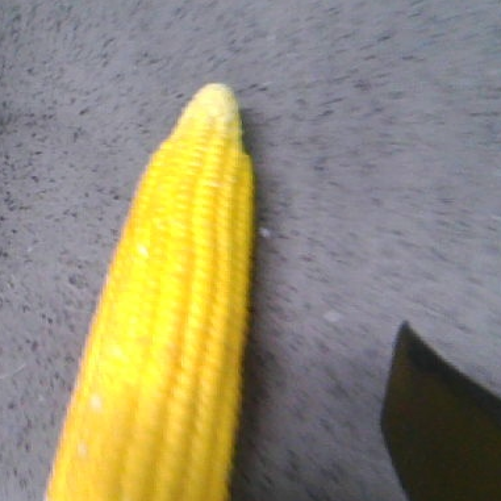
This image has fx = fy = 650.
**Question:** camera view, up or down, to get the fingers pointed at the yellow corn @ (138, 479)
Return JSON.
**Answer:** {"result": "down"}

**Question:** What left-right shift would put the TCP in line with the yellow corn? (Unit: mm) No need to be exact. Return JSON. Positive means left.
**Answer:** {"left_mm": 8}

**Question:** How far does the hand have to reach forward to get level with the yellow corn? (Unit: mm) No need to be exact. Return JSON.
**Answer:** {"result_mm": 42}

